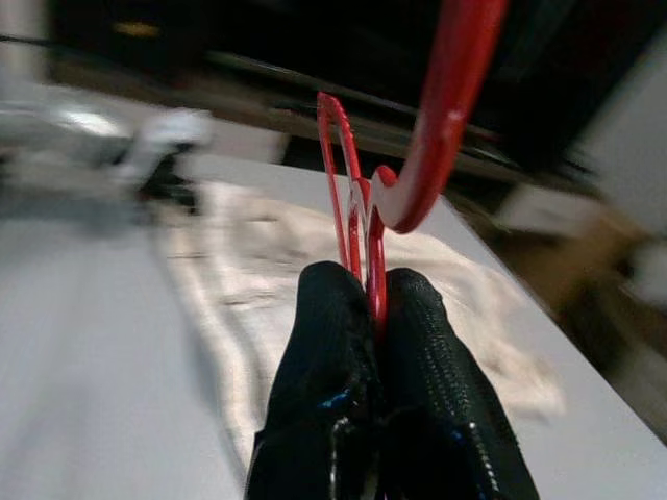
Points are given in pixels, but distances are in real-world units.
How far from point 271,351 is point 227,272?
0.11 meters

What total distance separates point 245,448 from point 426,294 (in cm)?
28.6

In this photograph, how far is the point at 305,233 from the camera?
0.48m

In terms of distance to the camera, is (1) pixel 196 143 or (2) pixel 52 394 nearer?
(2) pixel 52 394

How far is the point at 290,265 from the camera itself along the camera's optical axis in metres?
0.48

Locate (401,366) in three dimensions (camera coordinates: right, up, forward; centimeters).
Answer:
(1.0, -1.8, 6.6)

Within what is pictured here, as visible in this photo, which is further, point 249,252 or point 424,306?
point 249,252

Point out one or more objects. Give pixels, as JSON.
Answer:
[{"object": "red wire", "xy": [376, 260]}]

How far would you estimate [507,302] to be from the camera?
625 mm

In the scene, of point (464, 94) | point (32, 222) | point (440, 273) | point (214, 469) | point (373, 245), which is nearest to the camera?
point (464, 94)

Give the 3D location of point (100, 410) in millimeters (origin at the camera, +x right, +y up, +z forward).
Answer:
(-165, -115, 300)

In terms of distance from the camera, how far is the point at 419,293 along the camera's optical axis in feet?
0.26

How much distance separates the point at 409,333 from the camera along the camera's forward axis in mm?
70

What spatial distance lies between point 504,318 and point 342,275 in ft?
1.89

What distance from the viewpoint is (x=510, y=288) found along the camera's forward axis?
0.67 m

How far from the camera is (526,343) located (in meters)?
0.57

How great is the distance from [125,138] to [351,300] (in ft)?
1.38

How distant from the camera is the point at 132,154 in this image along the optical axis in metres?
0.42
